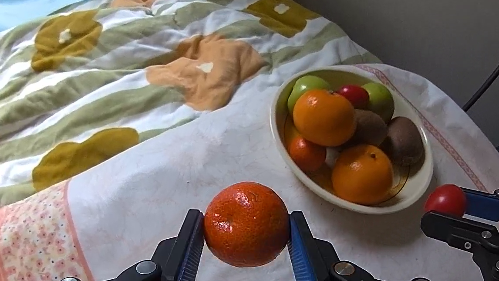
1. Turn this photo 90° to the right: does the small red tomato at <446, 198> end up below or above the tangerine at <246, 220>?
below
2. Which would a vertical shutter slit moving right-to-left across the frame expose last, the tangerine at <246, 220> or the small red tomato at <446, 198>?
the tangerine
